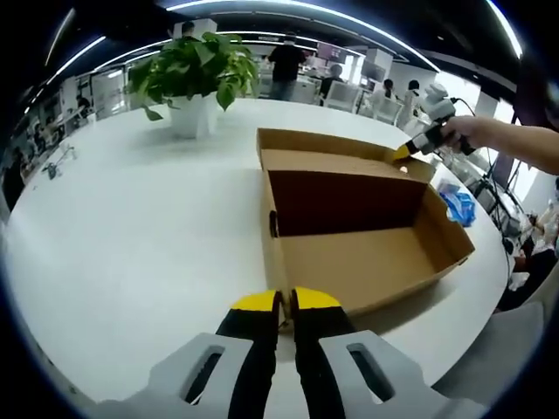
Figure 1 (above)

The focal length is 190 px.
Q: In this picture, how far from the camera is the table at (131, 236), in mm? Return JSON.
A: {"result_mm": 201}
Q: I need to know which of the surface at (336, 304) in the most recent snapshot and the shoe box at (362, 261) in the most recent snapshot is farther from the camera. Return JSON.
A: {"result": "shoe box at (362, 261) in the most recent snapshot"}
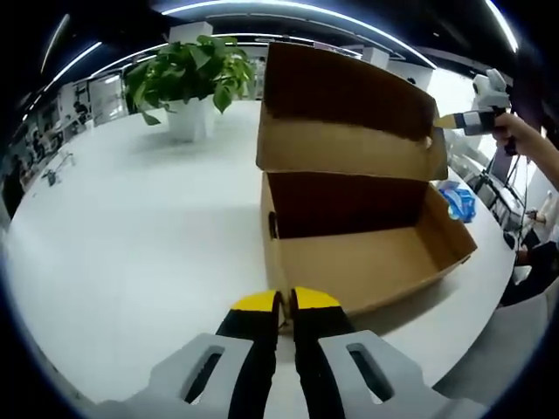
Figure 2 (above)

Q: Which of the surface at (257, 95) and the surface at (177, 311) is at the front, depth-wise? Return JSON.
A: {"result": "surface at (177, 311)"}
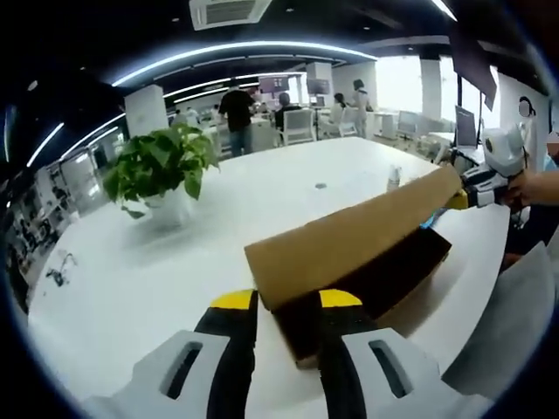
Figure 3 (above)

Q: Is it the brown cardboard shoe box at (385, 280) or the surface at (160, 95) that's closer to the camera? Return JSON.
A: {"result": "brown cardboard shoe box at (385, 280)"}
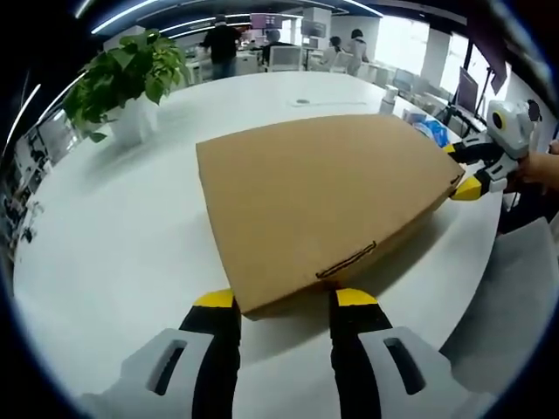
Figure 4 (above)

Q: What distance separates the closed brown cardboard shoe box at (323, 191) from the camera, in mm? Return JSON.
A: {"result_mm": 119}
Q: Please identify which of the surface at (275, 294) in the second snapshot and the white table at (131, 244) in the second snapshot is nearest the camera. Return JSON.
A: {"result": "surface at (275, 294) in the second snapshot"}
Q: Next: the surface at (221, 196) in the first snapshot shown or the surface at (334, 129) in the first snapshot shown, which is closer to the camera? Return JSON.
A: {"result": "surface at (221, 196) in the first snapshot shown"}
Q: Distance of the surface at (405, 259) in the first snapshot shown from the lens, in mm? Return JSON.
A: {"result_mm": 231}
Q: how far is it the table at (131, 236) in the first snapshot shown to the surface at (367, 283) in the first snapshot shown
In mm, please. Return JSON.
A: {"result_mm": 334}
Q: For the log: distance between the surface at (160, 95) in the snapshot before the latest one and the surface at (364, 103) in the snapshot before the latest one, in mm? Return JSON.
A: {"result_mm": 5428}
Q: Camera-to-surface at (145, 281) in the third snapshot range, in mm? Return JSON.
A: {"result_mm": 312}
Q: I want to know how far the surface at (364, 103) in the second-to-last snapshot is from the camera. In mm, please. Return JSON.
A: {"result_mm": 2892}
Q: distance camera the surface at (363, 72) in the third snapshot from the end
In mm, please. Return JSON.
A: {"result_mm": 170}
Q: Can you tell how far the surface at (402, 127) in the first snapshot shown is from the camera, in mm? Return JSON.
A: {"result_mm": 2382}
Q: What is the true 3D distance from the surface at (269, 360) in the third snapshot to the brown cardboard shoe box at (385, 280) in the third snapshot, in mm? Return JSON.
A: {"result_mm": 202}
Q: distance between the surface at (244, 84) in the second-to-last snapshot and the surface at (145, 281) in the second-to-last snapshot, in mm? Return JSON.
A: {"result_mm": 6747}
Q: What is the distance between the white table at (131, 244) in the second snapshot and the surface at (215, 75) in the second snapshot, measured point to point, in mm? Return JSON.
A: {"result_mm": 394}
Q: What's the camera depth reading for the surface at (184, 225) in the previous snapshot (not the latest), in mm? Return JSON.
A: {"result_mm": 490}
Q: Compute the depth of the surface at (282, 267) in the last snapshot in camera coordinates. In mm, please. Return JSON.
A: {"result_mm": 88}
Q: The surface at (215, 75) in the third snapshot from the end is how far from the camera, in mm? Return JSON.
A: {"result_mm": 328}
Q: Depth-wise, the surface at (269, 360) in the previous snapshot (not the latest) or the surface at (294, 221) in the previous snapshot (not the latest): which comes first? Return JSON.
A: {"result": "surface at (269, 360) in the previous snapshot (not the latest)"}
